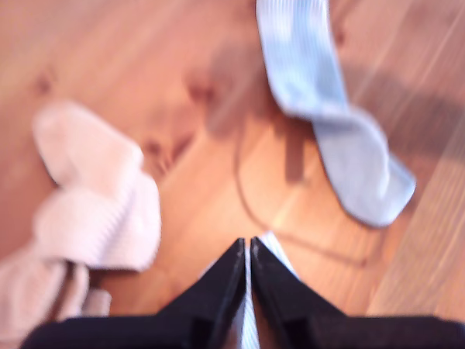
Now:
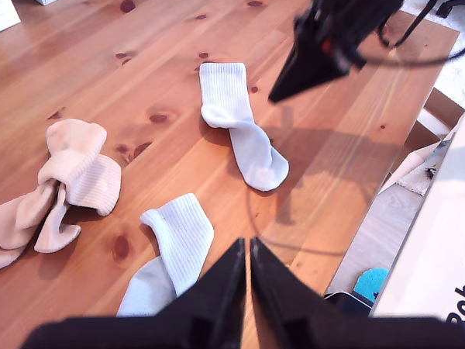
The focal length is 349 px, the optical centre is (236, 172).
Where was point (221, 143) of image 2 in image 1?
[300, 135]
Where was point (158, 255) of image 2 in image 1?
hidden
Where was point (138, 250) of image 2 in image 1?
hidden
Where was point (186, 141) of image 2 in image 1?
[248, 134]
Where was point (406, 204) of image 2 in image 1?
hidden
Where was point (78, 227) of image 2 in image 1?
[107, 296]
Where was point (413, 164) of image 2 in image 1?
hidden
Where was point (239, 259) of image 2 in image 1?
on the gripper
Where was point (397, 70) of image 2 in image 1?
out of view
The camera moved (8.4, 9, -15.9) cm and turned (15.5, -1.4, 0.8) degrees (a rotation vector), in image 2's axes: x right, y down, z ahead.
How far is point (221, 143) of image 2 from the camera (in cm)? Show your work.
In image 1: (300, 135)
Lens distortion: small
Without the rotation = (300, 135) rotated by (-15.5, 1.4, -0.8) degrees = (310, 229)
Shift in x = 310 − 221 = 89 px
Pixels from centre = 310 − 236 = 74 px
Depth = (focal length × move right − pixels from centre × move ahead) ÷ shift = (349 × 8.4 − 74 × (-15.9)) ÷ 89 = (2931.6 − (-1176.6)) ÷ 89 = 4108.2 ÷ 89 = 46.2 cm
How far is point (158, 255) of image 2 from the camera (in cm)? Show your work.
In image 1: hidden, so can't triangulate
Estimated depth ≈ 36.9 cm
